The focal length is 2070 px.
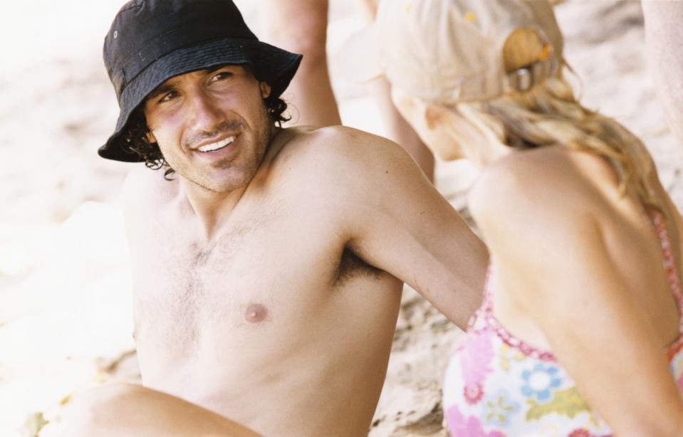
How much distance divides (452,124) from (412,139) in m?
3.38

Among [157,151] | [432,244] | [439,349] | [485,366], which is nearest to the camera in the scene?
[485,366]

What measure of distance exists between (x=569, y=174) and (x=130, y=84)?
2.06 metres

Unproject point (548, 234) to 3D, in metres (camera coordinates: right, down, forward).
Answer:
(0.30, 0.02, 3.01)

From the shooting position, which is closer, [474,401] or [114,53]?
[474,401]

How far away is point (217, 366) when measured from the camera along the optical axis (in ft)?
16.1

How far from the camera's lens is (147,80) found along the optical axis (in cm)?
488

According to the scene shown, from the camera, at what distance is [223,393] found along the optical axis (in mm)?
4824

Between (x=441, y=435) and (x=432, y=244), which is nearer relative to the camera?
(x=432, y=244)

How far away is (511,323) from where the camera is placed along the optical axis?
3.45 m

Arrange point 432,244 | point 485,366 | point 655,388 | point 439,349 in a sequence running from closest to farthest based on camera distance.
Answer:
point 655,388
point 485,366
point 432,244
point 439,349

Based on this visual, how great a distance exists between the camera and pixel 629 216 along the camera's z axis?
3.17 m

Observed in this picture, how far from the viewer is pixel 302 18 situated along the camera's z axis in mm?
6406

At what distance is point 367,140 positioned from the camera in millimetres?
4793

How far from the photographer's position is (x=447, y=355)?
21.8 ft

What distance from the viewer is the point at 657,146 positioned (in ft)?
25.3

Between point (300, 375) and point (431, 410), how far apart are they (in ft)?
4.79

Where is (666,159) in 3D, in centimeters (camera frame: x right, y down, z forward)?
(118, -21, 751)

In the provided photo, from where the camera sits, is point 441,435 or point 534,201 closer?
point 534,201

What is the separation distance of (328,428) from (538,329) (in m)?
1.48

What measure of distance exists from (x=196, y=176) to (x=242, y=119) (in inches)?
9.3

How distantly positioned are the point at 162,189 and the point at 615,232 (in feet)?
9.22

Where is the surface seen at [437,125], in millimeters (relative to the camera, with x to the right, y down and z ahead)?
(160, -154, 3441)
